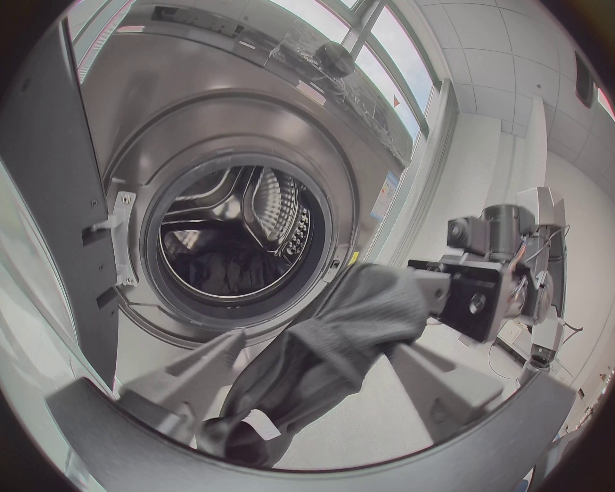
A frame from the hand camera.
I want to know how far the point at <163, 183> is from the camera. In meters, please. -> 0.144
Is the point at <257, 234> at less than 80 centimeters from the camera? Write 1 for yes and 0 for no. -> 1
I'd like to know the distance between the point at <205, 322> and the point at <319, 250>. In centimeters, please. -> 25.9
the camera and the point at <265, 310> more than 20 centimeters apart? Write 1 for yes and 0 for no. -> 1
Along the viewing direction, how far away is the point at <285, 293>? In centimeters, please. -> 36.6
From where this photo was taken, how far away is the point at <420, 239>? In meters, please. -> 2.064
